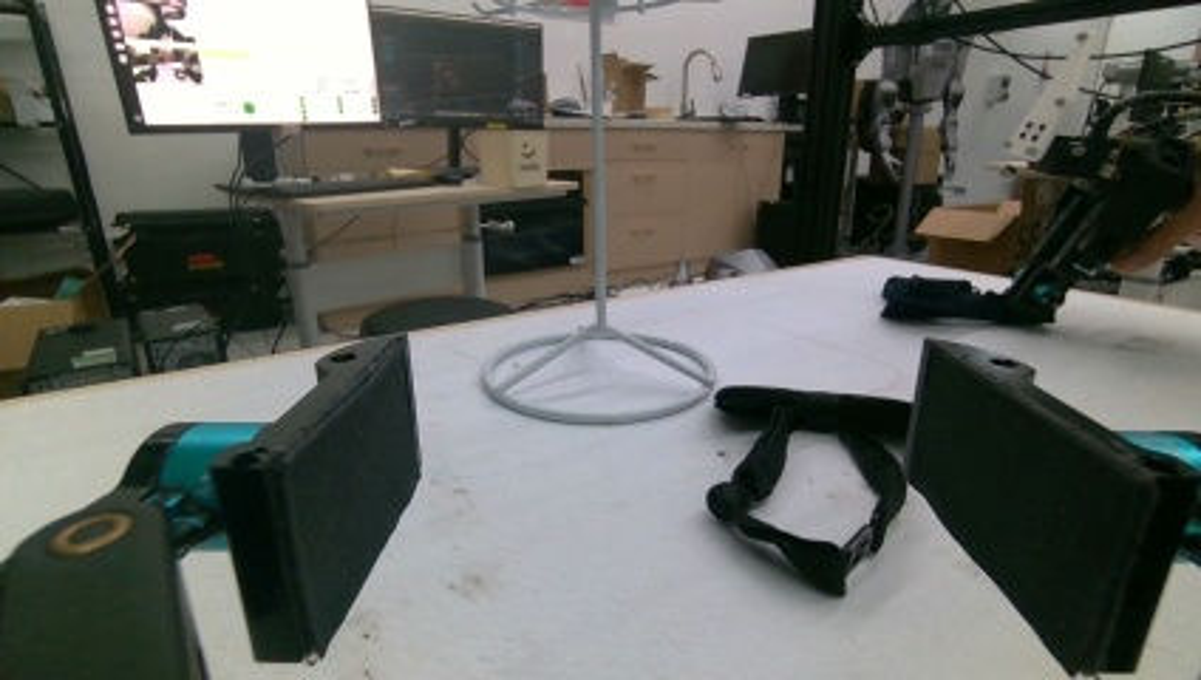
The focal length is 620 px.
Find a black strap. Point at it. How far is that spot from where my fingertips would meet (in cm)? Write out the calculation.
Where the fingertips would meet: pixel (653, 379), depth ≈ 11.4 cm
Black strap: pixel (848, 415), depth ≈ 28.6 cm
Ahead = object depth − fingertip depth = 28.6 − 11.4 = 17.2 cm
Right of the fingertips ≈ 10.6 cm
Down from the fingertips ≈ 2.8 cm
Distance = √(ahead² + right² + down²) = √(17.2² + 10.6² + 2.8²) = 20.4 cm
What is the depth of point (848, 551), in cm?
19.0
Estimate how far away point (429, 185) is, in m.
1.640
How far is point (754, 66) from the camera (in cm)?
347.1
